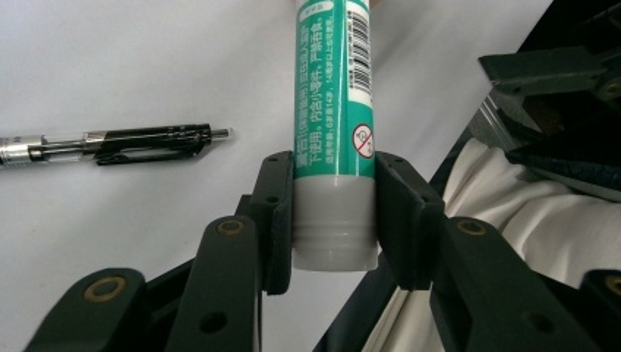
Query: In this picture, how far from the camera is the surface at (163, 241)? In metres, please.
Result: 0.148
Query: Give me the depth of the surface at (536, 260). In metres, please.
Result: 0.228
Query: From the camera, how far is the surface at (349, 279)? In metres, please.
Result: 0.188
Query: Let me know whether the surface at (211, 81) is farther from the camera than 0.32 meters.
Result: Nope
Query: Check whether the distance from the camera to the surface at (88, 97) is below 0.27 meters.
Result: Yep
